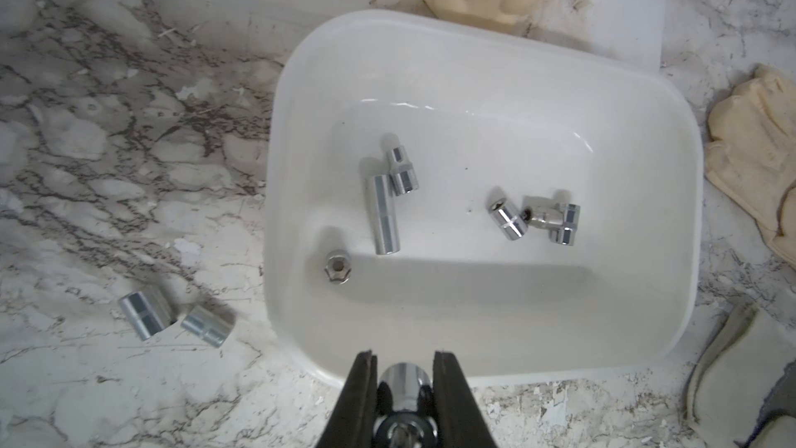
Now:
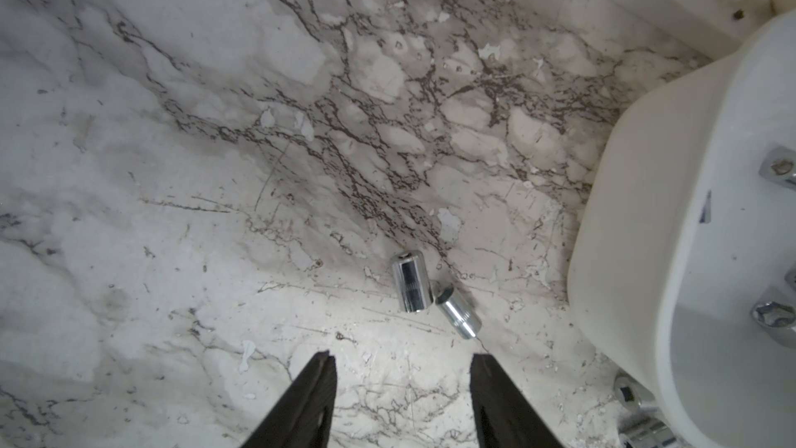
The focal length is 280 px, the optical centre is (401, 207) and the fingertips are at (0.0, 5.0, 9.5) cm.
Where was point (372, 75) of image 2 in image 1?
[71, 140]
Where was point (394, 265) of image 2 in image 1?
[121, 302]
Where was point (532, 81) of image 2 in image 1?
[237, 108]
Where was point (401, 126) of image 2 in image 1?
[114, 177]
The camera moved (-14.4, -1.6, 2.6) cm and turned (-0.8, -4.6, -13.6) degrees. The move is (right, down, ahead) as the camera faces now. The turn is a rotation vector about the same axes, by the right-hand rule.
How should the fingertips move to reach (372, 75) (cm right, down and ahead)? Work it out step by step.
In image 1: (71, 140)
Lens distortion: small
Without the rotation = (71, 140) rotated by (0.8, 4.6, 13.6) degrees = (141, 74)
Parallax in x = 141 − 372 = -231 px
Pixels from centre = 141 − 401 = -260 px
Depth = (focal length × move right − pixels from centre × move ahead) ÷ parallax = (280 × (-14.4) − (-260) × 2.6) ÷ (-231) = (-4032 − (-676)) ÷ (-231) = -3356 ÷ (-231) = 14.5 cm
Right of the camera ≈ -1.5 cm
Down from the camera ≈ -6.4 cm
Offset = (right, down, depth) − fingertips = (-1.5, -6.4, 14.5) − (0.0, 5.0, 9.5) = (-1.5, -11.4, 5.0) cm
Between the fingers? no
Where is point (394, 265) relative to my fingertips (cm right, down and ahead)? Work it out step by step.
In image 1: (121, 302)
Lens distortion: small
Without the rotation = (121, 302) rotated by (0.8, 4.6, 13.6) degrees = (151, 230)
Parallax in x = 151 − 394 = -243 px
Pixels from centre = 151 − 401 = -250 px
Depth = (focal length × move right − pixels from centre × move ahead) ÷ parallax = (280 × (-14.4) − (-250) × 2.6) ÷ (-243) = (-4032 − (-650)) ÷ (-243) = -3382 ÷ (-243) = 13.9 cm
Right of the camera ≈ -0.3 cm
Down from the camera ≈ 2.7 cm
Offset = (right, down, depth) − fingertips = (-0.3, 2.7, 13.9) − (0.0, 5.0, 9.5) = (-0.3, -2.3, 4.4) cm
Between the fingers? no
